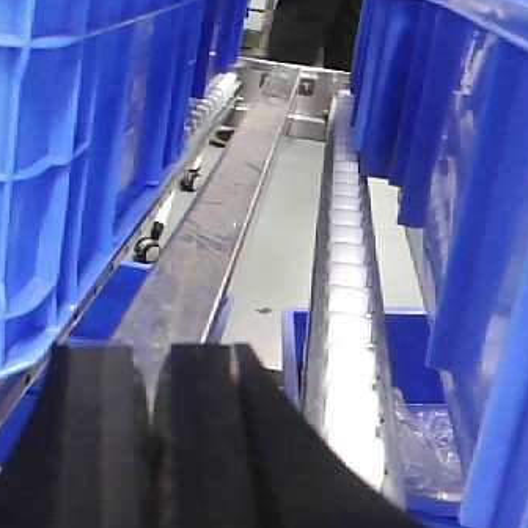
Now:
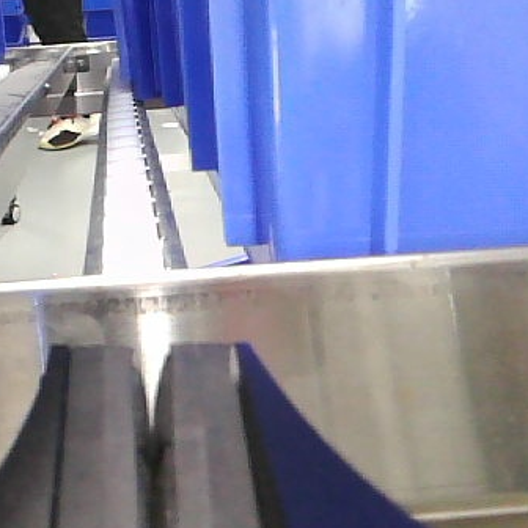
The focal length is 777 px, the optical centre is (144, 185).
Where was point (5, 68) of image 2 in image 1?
[232, 78]
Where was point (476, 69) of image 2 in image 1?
out of view
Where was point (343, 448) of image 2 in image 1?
out of view
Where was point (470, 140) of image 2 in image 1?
out of view
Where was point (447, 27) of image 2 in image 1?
out of view
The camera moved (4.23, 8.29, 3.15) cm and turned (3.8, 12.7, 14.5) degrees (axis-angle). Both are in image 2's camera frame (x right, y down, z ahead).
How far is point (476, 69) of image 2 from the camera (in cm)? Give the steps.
Match in image 1: out of view, so can't triangulate
Depth by eye ≈ 19.0 cm
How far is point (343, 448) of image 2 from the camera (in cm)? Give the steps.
Match in image 1: out of view, so can't triangulate
Depth by eye ≈ 22.5 cm
